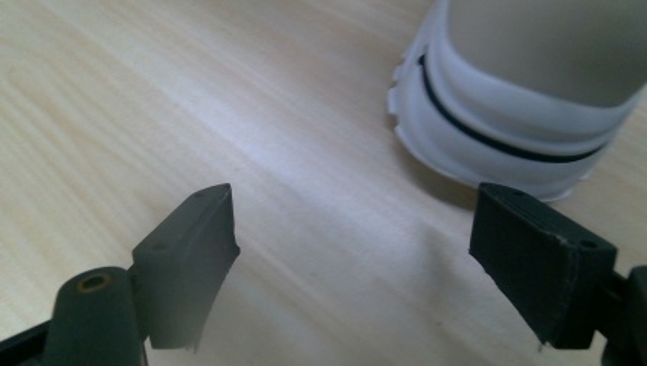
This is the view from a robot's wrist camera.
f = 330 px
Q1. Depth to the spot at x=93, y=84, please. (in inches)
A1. Somewhere near 6.0 in.

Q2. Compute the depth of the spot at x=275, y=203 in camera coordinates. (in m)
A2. Around 0.129 m.

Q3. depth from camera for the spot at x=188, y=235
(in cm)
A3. I'd estimate 7.1 cm.

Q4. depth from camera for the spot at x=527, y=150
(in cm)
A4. I'd estimate 10.3 cm.

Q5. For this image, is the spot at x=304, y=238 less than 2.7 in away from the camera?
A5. No.

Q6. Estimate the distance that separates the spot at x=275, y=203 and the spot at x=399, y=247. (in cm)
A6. It's about 4.9 cm.

